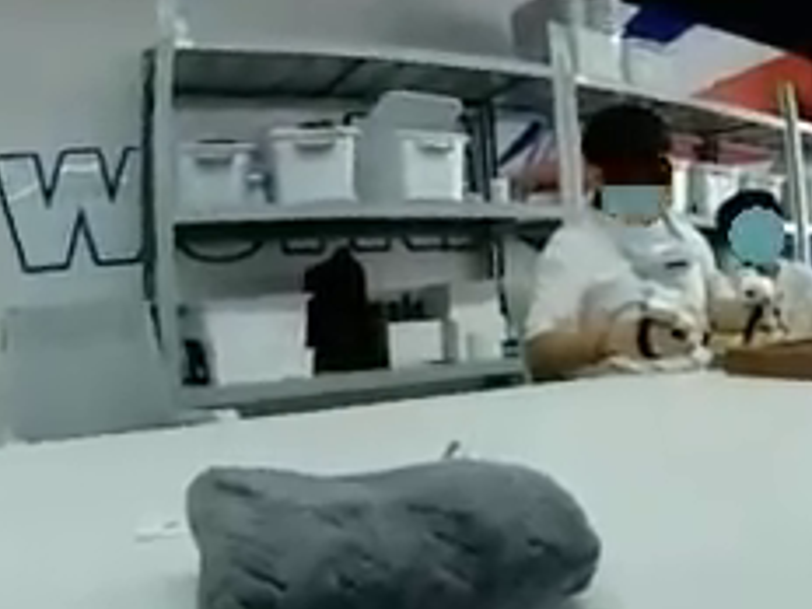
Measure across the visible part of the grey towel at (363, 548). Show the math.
True span: about 19.4 cm
Endpoints: (199, 568), (588, 523)
Apparent span = sqrt((588 - 199)^2 + (568 - 523)^2) = 392 px
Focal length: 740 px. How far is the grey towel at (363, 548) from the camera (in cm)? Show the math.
Distance from the camera = focal length * true span / apparent span = 740 * 19.4 / 392 = 36.6 cm
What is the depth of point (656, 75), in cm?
307.6
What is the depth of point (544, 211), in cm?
262.2
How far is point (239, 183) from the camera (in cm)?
234.7
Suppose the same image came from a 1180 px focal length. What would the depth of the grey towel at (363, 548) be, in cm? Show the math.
Distance from the camera = focal length * true span / apparent span = 1180 * 19.4 / 392 = 58.4 cm
